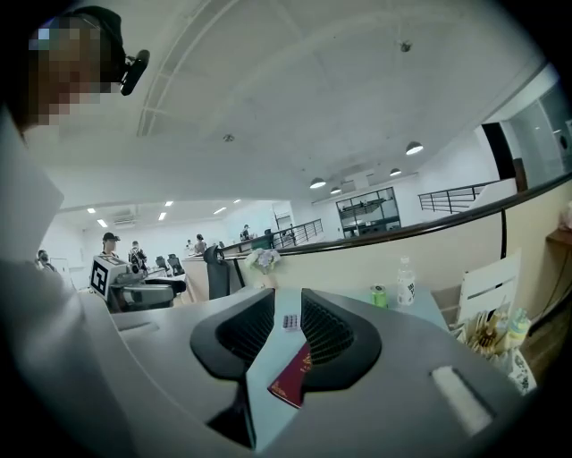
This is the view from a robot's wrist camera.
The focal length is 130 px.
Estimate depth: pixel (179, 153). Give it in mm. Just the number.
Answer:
2091
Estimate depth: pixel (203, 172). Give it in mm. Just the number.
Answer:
2539
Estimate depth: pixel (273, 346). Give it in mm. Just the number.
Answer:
392
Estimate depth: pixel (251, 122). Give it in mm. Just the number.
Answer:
2525
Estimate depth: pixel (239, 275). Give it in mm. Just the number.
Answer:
1107
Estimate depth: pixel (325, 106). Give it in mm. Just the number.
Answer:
2477
